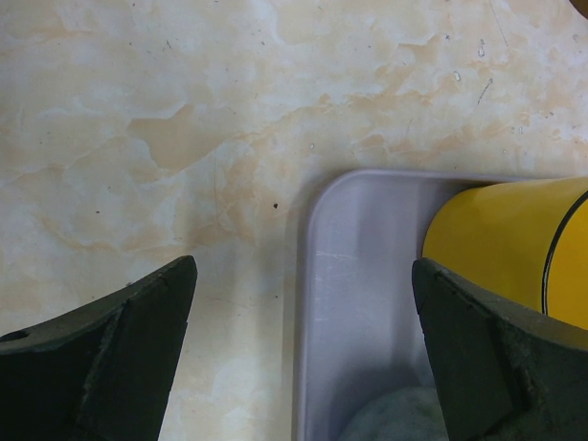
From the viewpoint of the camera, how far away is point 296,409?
0.200 metres

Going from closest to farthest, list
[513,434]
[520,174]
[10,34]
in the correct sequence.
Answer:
[513,434]
[10,34]
[520,174]

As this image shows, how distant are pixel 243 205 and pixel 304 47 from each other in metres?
0.088

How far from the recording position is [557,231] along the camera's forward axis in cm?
13.4

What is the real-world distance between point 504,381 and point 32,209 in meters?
0.185

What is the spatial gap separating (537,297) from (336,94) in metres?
0.134

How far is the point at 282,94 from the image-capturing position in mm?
191

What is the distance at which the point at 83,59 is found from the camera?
0.545 ft

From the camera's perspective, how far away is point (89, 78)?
167mm

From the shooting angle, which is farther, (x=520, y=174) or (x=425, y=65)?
(x=520, y=174)

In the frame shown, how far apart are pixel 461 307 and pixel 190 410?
0.148 m

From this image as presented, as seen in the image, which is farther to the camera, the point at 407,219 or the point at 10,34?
the point at 407,219

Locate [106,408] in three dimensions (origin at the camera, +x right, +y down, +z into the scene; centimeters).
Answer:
(-4.3, 4.3, 8.6)

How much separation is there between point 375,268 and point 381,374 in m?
0.062

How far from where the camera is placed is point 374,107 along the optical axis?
206 mm

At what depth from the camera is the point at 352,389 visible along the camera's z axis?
0.208 meters

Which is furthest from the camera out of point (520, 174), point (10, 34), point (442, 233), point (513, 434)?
point (520, 174)

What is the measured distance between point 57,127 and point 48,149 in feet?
0.035

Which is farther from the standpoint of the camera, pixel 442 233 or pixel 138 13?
pixel 442 233

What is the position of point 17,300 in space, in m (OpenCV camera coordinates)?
(-0.121, 0.035, 0.164)

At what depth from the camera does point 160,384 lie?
0.383ft

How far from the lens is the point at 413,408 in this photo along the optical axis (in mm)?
174

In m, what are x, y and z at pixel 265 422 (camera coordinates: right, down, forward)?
(-0.015, 0.107, 0.198)
